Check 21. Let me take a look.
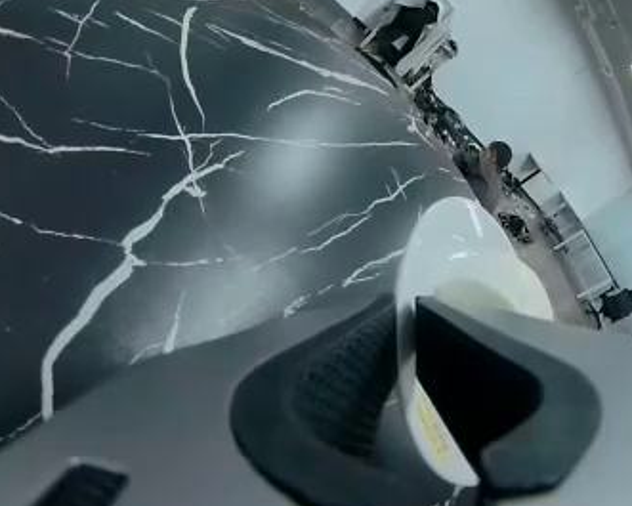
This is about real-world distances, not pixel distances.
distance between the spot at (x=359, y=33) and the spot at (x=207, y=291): 4.1 m
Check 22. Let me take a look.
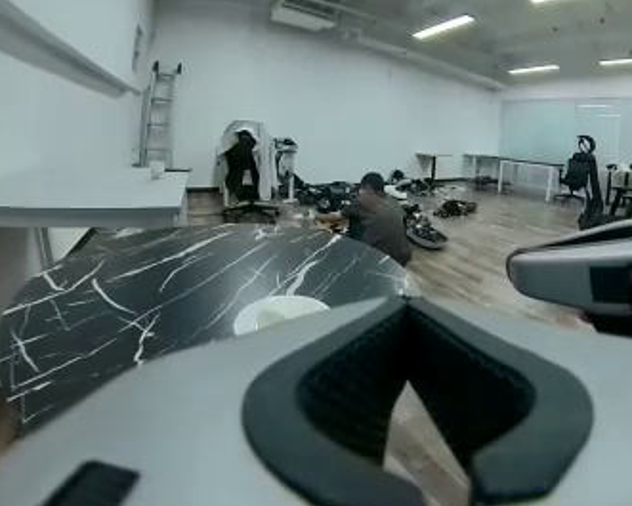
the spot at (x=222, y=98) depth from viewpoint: 4.0 m
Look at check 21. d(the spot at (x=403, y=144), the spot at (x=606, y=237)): 6.9 m
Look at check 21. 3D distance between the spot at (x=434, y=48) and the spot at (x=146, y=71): 2.6 m
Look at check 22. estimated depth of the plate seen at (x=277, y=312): 0.5 m
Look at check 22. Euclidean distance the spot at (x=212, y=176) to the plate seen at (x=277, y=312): 4.3 m
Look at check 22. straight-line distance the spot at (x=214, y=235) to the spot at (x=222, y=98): 4.0 m
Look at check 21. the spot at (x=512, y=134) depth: 3.9 m
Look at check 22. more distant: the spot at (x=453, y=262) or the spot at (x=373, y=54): the spot at (x=373, y=54)
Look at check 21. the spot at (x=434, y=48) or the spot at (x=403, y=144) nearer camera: the spot at (x=403, y=144)
